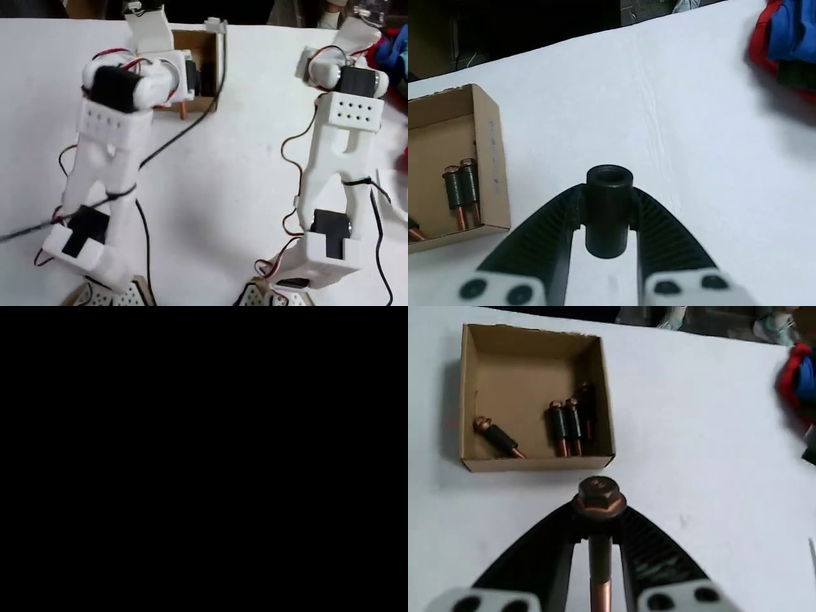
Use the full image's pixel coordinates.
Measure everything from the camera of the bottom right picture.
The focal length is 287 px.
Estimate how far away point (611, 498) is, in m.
0.120
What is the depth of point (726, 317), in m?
1.463
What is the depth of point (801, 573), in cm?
37.1
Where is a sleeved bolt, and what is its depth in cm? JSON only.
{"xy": [496, 436], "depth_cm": 31.1}
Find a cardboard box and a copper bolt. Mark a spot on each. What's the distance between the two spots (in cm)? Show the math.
Cardboard box: at (602, 390), depth ≈ 33.6 cm
Copper bolt: at (598, 497), depth ≈ 11.8 cm
Difference in the image plane ≈ 9.6 cm
Depth difference = 33.6 - 11.8 = 21.8 cm
Straight-line distance = √(difference in the image plane² + depth difference²) = √(9.6² + 21.8²) = 23.8 cm
